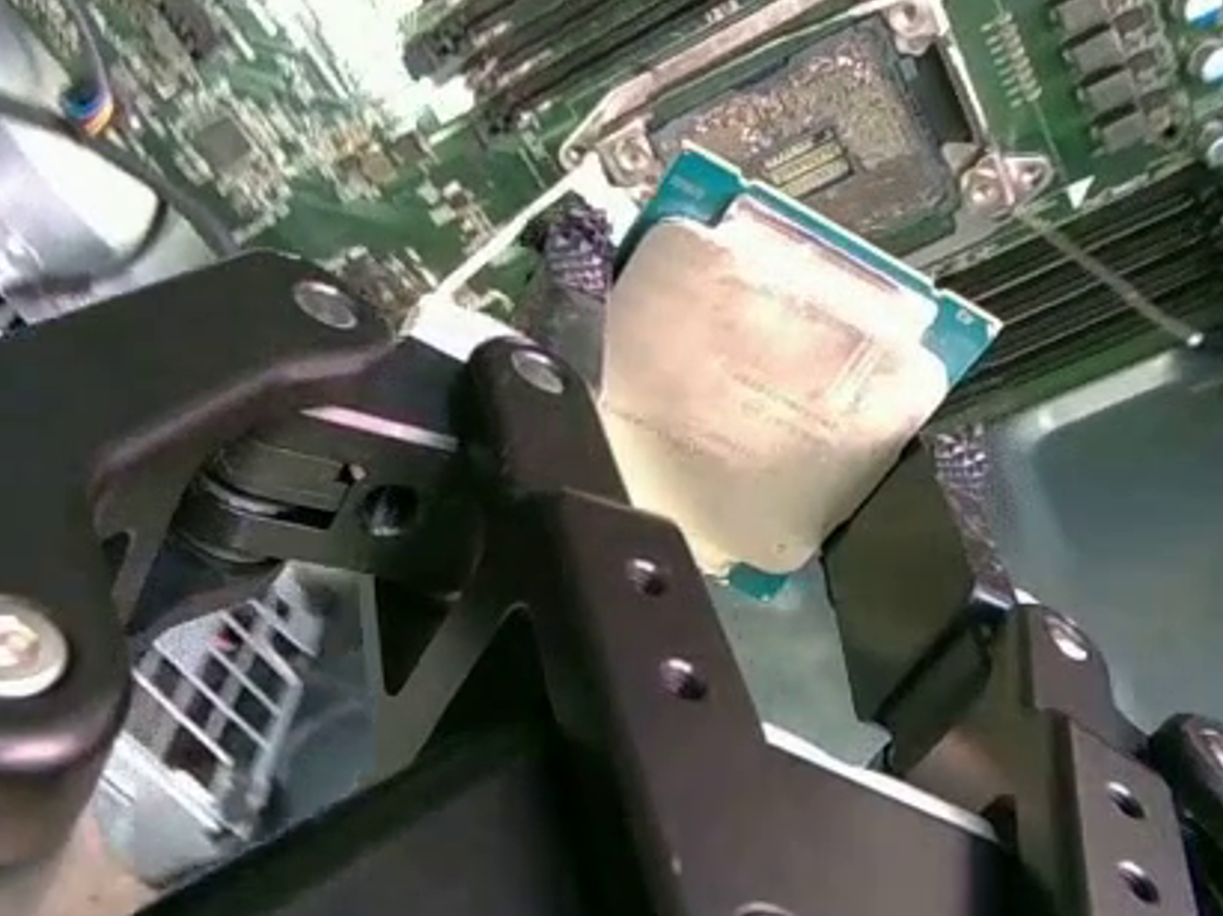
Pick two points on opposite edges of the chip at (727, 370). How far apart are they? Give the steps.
Real span: about 4.2 cm
Endpoints: (607, 300), (890, 465)
Apparent span = sqrt((890 - 607)^2 + (465 - 300)^2) = 328 px
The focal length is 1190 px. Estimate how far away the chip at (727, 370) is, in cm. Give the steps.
Depth = focal length * real span / apparent span = 1190 * 4.2 / 328 = 15.2 cm
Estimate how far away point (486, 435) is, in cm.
10.1
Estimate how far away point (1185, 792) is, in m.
0.110
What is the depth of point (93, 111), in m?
0.263
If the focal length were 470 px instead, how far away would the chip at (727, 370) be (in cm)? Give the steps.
Depth = focal length * real span / apparent span = 470 * 4.2 / 328 = 6.0 cm
